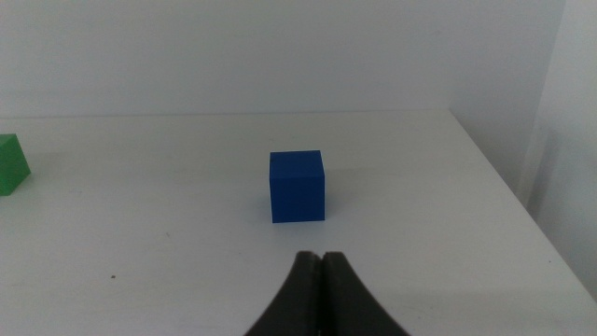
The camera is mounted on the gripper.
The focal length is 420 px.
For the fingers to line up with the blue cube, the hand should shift 0.7 centimetres left.
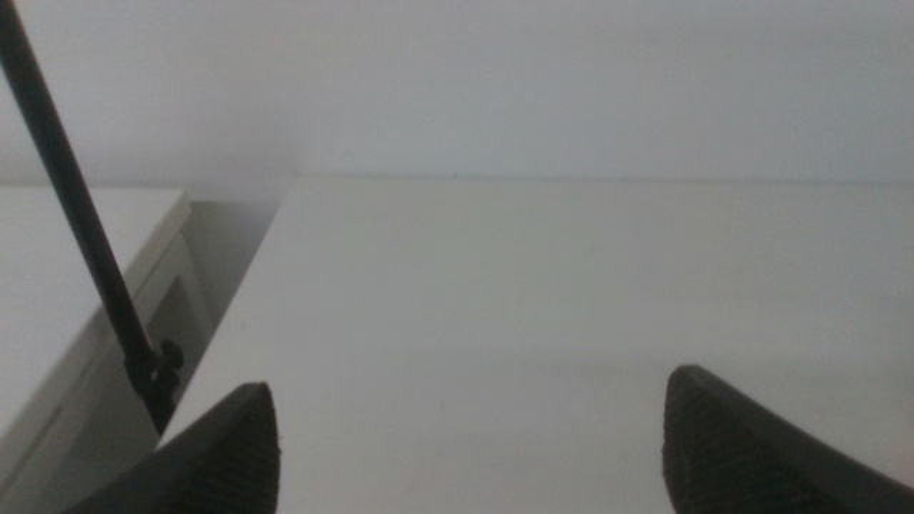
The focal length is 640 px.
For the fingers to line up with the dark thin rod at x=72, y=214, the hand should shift 26.6 centimetres left.
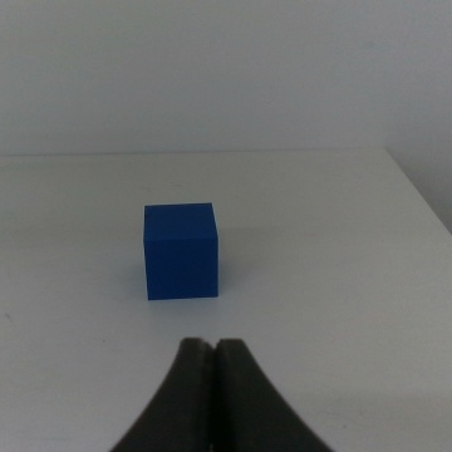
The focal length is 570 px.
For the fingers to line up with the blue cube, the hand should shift 0.7 centimetres left.
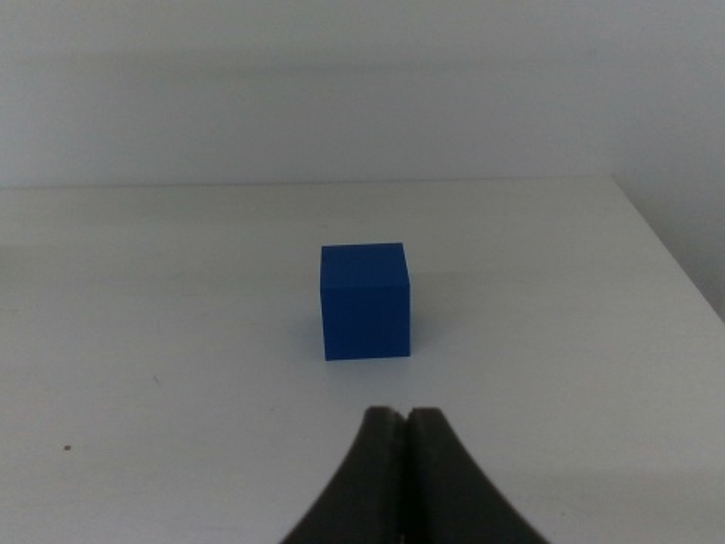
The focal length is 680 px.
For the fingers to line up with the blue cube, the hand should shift 0.7 centimetres left.
